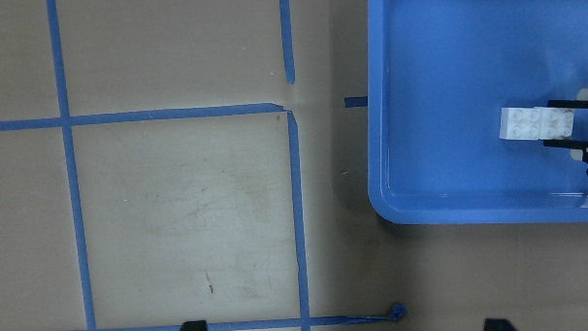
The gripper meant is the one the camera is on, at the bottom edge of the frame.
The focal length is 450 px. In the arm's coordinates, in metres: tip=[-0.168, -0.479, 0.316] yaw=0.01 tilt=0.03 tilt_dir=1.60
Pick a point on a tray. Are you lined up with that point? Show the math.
Tray: at (479, 30)
Spot straight below the gripper: (327, 192)
Offset right in the image ≈ 0.158 m
Offset up in the image ≈ 0.165 m
Image right, in the arm's axes = (cos(yaw), sin(yaw)) = (cos(0.01), sin(0.01)) = (1.000, 0.010)
Image up, in the arm's axes = (-sin(yaw), cos(yaw)) = (-0.010, 1.000)
Move = offset right × image right + offset up × image up = 0.158 × (1.000, 0.010) + 0.165 × (-0.010, 1.000) = (0.156, 0.167) m
Goal = tip + move = (-0.168, -0.479) + (0.156, 0.167) = (-0.012, -0.312) m
Length of the move = √(0.156² + 0.167²) = 0.229 m
Lined up (within 0.02 m)? 0.229 ≥ 0.02, so no
